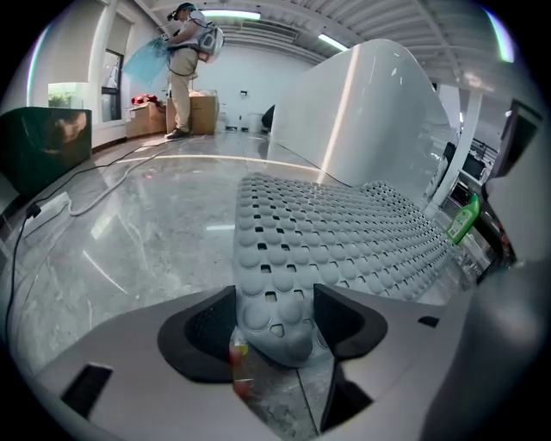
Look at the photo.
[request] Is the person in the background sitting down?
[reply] No, the person is standing.
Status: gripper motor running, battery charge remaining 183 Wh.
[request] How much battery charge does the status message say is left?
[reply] 183 Wh
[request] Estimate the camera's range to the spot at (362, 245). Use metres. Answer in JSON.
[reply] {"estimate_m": 0.176}
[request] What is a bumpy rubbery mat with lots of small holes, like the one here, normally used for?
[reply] It is normally used to keep people from slipping on a wet surface, such as in a bath or shower.
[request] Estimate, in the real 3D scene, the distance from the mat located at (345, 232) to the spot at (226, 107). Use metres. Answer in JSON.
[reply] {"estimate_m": 4.276}
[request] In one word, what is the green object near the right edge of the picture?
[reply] Bottle
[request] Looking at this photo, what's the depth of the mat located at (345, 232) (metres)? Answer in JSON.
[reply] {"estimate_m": 0.195}
